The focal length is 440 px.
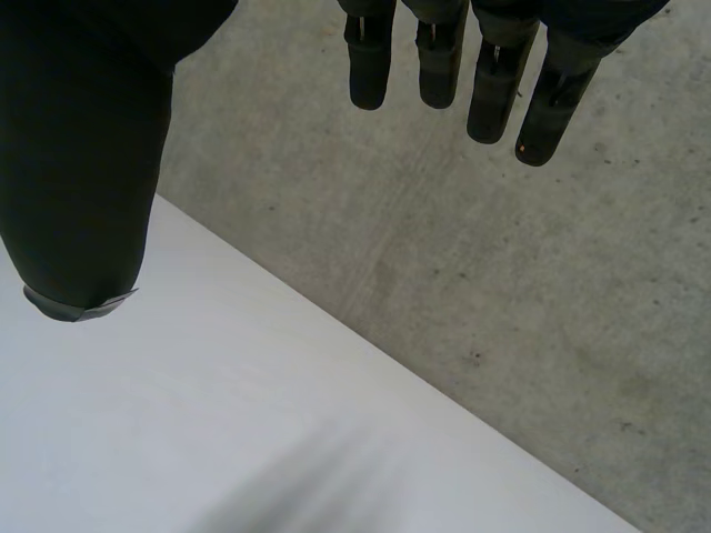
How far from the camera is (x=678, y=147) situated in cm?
52.9

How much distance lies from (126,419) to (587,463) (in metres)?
0.568

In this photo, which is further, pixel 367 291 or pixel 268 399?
pixel 367 291

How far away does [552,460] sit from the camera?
0.598 m

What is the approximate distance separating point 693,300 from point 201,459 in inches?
22.61

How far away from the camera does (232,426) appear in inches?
14.48

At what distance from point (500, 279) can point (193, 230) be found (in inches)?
20.91

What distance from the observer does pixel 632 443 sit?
1.830ft

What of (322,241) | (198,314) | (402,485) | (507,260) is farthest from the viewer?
(322,241)

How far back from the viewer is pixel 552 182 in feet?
1.930

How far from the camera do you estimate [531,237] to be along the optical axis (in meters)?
0.601

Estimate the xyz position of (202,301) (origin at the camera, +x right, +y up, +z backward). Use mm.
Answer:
(-187, -48, -549)

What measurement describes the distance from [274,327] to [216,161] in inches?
15.70

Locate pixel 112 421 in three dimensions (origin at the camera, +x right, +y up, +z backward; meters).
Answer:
(-0.173, -0.115, -0.314)

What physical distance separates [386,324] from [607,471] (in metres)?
0.355

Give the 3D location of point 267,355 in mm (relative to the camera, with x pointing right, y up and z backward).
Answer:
(-97, -107, -503)

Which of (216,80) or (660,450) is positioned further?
(216,80)

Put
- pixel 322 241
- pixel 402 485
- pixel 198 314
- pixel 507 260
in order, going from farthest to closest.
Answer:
pixel 322 241 > pixel 507 260 > pixel 198 314 > pixel 402 485

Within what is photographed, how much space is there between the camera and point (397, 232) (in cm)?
68.1

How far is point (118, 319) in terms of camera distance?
16.91 inches

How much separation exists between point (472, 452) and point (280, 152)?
0.555 meters

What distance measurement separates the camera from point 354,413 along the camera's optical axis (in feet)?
1.576

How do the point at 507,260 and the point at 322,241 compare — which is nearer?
the point at 507,260
